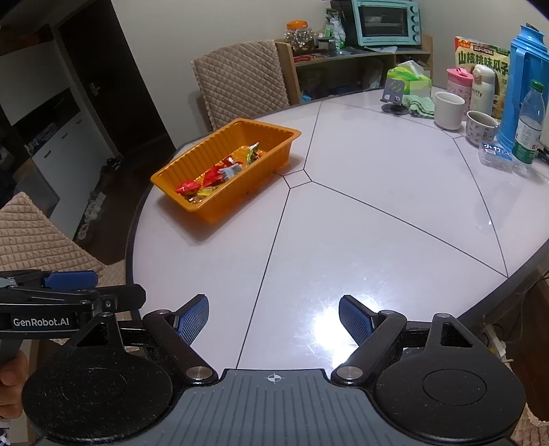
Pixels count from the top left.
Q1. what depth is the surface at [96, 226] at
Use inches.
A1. Roughly 76.2 in.

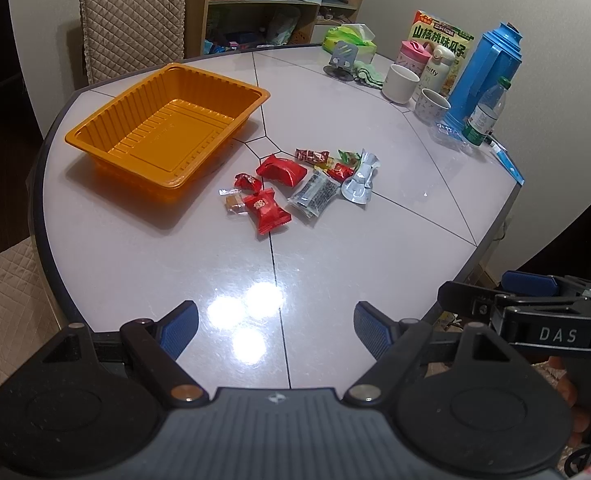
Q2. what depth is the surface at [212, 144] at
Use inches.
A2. Roughly 14.7 in.

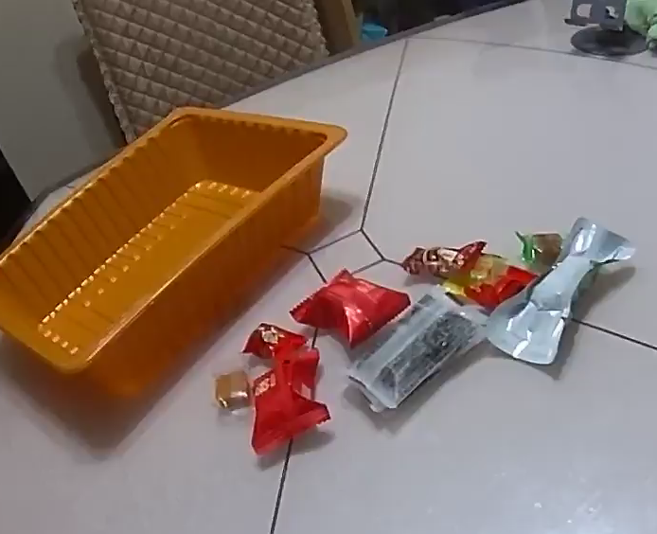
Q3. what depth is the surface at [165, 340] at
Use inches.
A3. Roughly 19.1 in.

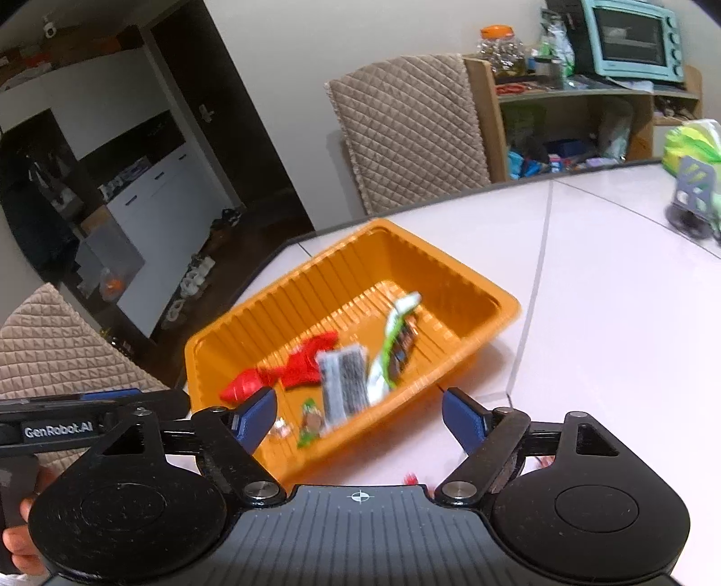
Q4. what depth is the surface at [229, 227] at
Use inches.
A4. Roughly 106.6 in.

